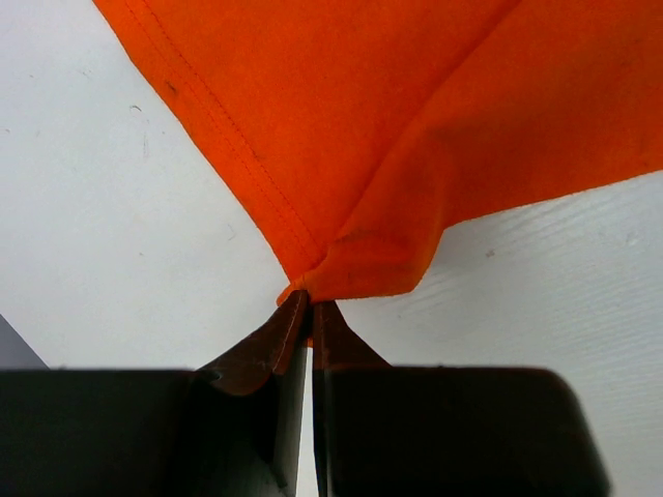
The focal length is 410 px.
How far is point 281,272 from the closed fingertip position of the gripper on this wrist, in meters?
0.04

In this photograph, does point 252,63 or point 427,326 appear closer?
point 252,63

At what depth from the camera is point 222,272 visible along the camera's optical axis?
0.20 m

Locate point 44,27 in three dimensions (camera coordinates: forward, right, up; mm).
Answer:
(168, -119, 96)

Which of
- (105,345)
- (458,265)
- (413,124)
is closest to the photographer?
(413,124)

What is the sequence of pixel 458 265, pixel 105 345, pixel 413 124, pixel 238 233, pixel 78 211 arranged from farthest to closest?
pixel 105 345 → pixel 78 211 → pixel 238 233 → pixel 458 265 → pixel 413 124

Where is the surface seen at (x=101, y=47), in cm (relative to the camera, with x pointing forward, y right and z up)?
(16.5, -9.3, 8.6)

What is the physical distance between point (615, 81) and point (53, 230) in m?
0.26

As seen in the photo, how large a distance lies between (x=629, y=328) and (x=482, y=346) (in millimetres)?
53

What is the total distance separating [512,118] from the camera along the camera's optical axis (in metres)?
0.13

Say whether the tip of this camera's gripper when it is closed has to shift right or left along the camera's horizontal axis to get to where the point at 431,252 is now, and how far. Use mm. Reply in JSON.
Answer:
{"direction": "right", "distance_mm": 43}

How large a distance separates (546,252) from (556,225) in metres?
0.01

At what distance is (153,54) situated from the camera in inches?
6.16

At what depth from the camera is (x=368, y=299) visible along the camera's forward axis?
0.18m

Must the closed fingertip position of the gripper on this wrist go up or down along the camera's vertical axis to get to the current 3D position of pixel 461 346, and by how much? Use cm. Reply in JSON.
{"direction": "down", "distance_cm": 2.3}

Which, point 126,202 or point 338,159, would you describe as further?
point 126,202

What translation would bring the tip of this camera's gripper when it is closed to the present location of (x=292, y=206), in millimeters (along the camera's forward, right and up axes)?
(18, -9, 37)

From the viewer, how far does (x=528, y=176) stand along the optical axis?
0.442 feet

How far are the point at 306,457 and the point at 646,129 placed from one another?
22.2 cm

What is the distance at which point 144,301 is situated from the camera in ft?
0.73

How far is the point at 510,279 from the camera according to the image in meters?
0.15

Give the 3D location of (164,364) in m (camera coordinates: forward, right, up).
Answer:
(0.240, -0.097, -0.066)

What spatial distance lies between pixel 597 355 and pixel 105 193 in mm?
230

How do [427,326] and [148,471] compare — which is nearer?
[148,471]

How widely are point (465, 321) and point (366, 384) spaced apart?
14.0cm

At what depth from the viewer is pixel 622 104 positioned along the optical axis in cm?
11.9

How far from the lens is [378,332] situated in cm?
18.4
